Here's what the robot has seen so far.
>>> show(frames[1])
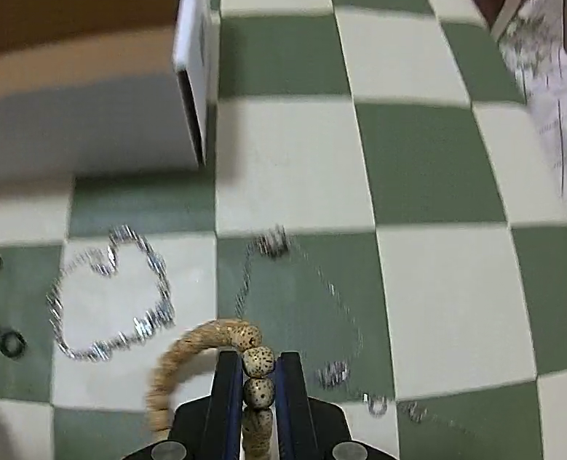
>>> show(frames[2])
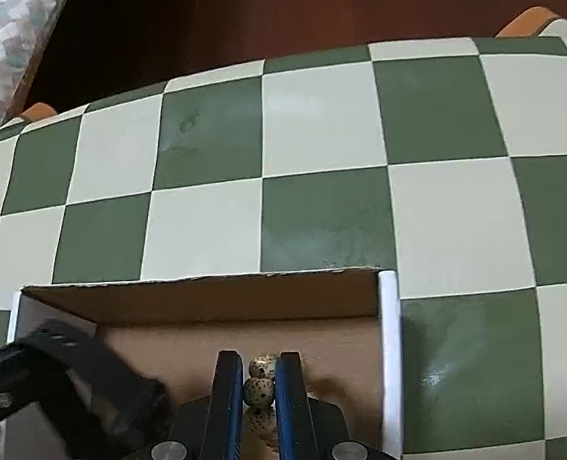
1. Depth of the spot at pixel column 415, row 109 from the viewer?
26.5 cm.
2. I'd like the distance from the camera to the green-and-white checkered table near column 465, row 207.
23.6 cm.
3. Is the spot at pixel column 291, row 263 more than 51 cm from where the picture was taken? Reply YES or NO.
NO.
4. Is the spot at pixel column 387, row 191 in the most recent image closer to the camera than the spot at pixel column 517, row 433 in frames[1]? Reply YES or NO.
NO.
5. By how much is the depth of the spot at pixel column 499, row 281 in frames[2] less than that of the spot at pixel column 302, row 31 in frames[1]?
4.9 cm.
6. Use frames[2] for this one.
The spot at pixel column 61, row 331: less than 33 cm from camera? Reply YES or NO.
YES.
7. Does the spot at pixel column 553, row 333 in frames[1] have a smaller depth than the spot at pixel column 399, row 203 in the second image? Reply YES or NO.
YES.
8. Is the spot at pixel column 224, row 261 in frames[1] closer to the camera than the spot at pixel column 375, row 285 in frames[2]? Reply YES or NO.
NO.
